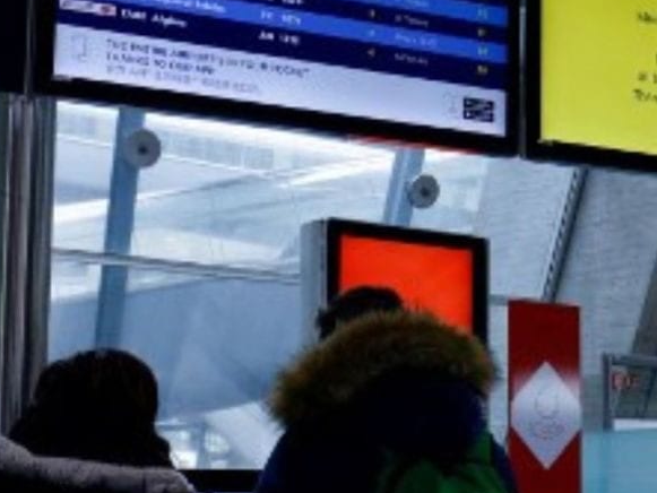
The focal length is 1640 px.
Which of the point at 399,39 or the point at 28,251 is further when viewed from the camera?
the point at 399,39

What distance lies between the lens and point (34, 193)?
3246 millimetres

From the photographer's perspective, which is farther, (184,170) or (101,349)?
(184,170)

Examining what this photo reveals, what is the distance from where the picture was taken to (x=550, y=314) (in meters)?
5.26

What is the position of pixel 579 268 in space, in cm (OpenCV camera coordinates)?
(180, 16, 1183)

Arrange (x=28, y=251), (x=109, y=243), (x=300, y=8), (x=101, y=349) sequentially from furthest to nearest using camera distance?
(x=109, y=243) > (x=300, y=8) > (x=28, y=251) > (x=101, y=349)

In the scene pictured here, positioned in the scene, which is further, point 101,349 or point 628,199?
point 628,199

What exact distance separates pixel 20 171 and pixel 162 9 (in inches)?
25.4

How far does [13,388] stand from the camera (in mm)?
3091

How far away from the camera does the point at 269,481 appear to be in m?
2.61

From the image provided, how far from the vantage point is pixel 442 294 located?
15.3ft

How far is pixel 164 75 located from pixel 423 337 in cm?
127

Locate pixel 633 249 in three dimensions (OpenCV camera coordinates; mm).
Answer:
(2119, 20, 11450)

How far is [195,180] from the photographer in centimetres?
985

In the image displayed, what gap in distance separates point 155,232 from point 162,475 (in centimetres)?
727

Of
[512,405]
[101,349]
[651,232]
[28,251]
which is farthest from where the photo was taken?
[651,232]

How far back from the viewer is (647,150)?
14.7ft

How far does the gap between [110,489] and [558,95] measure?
223 cm

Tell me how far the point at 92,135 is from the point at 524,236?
3.65 meters

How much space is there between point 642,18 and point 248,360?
229 inches

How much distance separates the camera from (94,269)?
9522 mm

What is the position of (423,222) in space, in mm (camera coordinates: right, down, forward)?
(632, -162, 10946)

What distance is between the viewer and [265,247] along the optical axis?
401 inches
